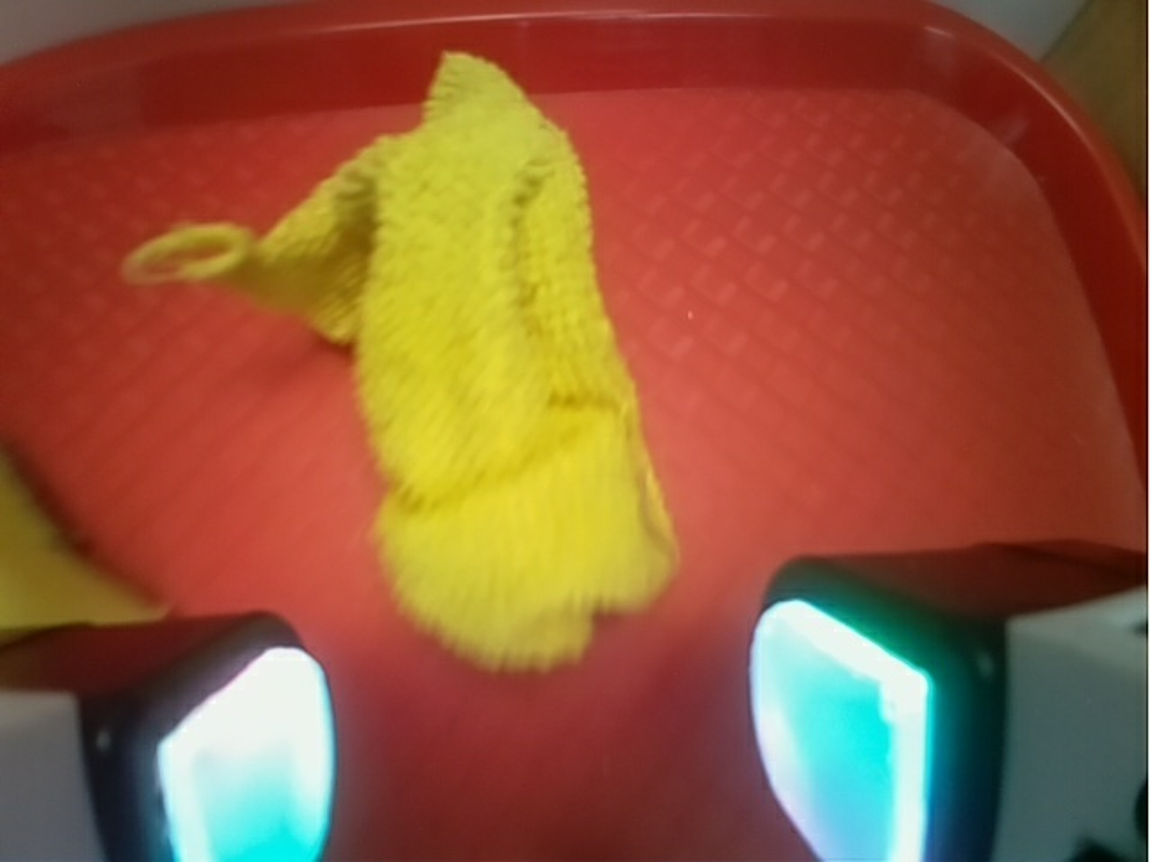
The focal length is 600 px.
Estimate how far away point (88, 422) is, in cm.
11.3
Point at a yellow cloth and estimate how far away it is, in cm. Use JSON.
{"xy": [495, 387], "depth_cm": 7.4}
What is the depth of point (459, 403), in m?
0.073
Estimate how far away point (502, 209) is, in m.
0.077
